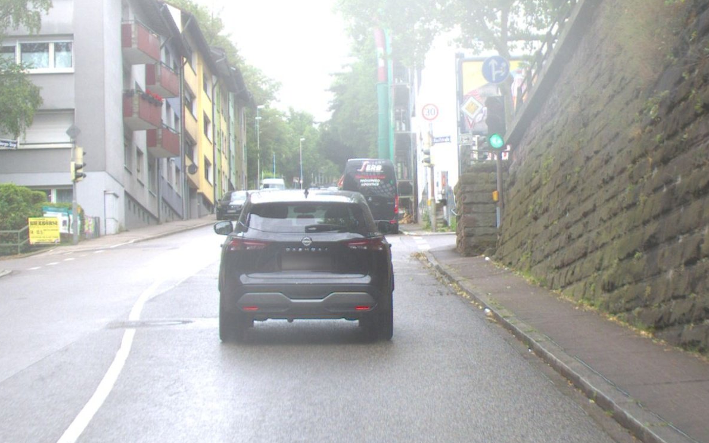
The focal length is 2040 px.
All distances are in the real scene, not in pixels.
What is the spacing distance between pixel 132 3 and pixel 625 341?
60.8m

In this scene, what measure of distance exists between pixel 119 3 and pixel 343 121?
56.7 metres

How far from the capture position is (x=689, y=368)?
54.7ft

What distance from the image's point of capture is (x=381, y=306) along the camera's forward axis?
20.4m

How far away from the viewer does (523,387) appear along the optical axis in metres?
16.6

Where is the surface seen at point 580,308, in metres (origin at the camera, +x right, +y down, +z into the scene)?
(2.86, 1.09, 25.79)

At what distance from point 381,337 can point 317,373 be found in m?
2.53

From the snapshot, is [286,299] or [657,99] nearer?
[286,299]

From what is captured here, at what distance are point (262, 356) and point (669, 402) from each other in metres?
6.85

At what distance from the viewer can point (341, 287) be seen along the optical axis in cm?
2033

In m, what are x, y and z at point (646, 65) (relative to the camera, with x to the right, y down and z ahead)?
(3.21, -1.70, 22.43)

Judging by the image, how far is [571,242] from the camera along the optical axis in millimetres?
30395

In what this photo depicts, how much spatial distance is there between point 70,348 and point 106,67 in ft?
183

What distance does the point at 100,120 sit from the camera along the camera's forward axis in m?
75.6

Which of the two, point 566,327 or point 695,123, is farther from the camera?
point 566,327

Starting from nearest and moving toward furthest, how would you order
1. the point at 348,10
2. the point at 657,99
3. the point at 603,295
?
1. the point at 657,99
2. the point at 603,295
3. the point at 348,10

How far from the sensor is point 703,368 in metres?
16.7

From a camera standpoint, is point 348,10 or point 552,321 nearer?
point 552,321

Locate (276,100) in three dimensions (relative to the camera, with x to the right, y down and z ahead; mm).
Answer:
(-774, -1194, 20362)

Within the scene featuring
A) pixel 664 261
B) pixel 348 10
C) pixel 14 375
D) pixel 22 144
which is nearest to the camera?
pixel 14 375

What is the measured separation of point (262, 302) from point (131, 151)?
5801 cm

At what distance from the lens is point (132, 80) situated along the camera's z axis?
7821 centimetres

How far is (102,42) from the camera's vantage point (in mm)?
75861
